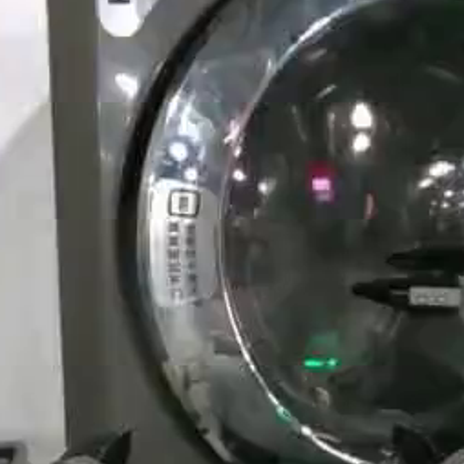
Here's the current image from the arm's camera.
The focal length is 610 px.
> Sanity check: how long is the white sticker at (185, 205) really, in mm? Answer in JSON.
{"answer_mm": 97}
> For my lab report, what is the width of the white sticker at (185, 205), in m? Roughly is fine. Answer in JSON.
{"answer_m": 0.05}
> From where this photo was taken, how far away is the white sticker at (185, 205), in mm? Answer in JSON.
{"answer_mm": 477}
